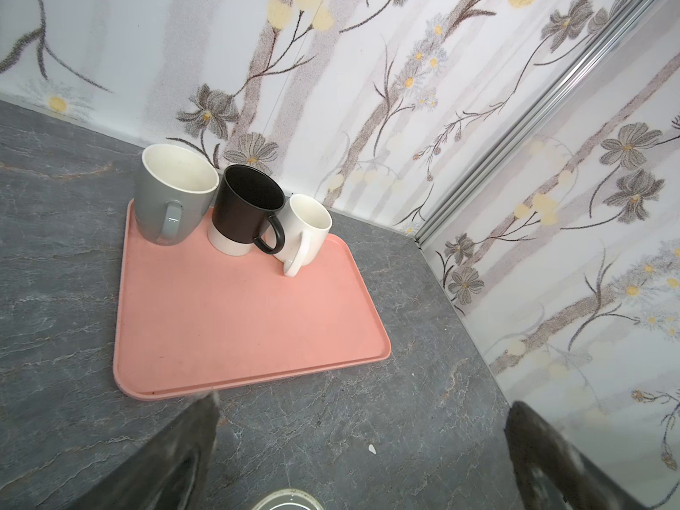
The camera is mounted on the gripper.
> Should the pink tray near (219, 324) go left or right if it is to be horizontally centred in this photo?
Right.
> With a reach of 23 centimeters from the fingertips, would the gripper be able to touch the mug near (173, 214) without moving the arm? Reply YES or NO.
NO.
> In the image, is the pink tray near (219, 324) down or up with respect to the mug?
Down.
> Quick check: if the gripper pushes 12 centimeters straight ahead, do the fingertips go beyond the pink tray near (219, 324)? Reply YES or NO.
NO.
